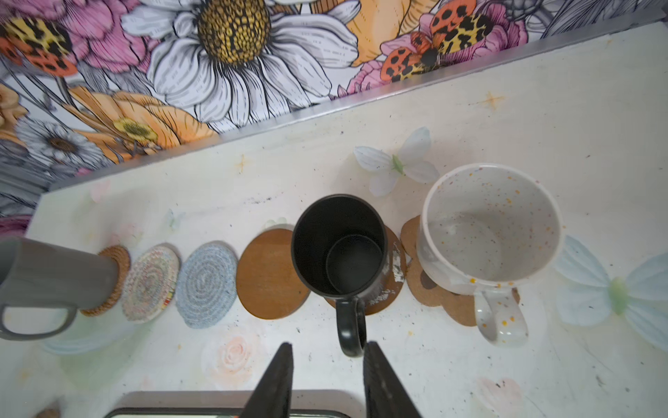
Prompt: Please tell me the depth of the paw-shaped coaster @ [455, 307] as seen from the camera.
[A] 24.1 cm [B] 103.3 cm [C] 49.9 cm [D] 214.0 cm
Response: A

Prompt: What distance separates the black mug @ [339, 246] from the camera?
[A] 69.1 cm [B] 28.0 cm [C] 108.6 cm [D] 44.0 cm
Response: B

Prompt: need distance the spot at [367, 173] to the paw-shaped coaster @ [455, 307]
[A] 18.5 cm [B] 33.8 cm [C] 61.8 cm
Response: A

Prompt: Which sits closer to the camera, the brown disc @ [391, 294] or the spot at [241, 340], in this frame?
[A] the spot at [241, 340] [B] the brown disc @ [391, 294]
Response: B

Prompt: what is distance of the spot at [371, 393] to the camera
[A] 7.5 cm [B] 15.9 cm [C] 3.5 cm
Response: A

